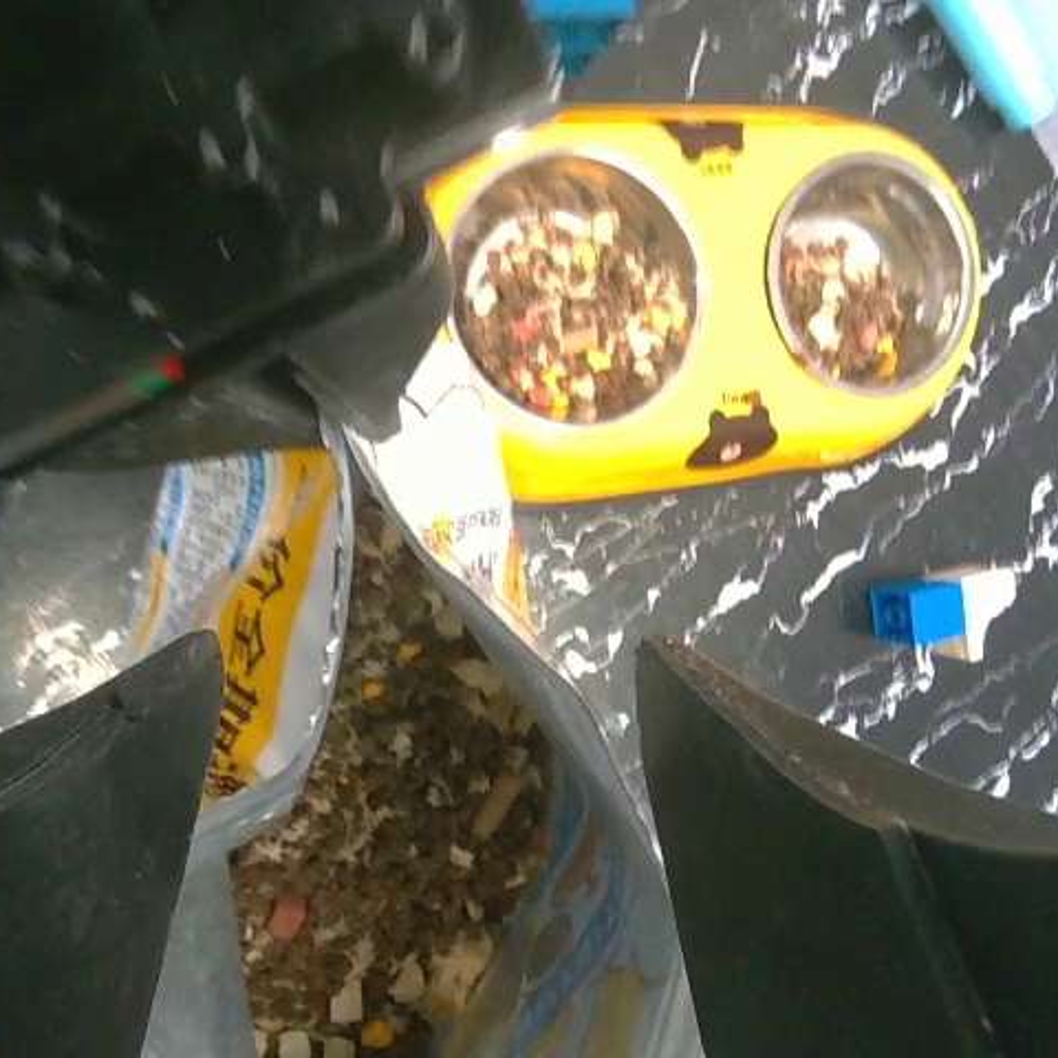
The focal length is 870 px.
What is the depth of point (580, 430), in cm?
42.6
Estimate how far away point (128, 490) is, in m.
0.42
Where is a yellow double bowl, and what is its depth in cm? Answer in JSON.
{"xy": [724, 186], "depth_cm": 44.0}
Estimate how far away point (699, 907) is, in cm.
11.2
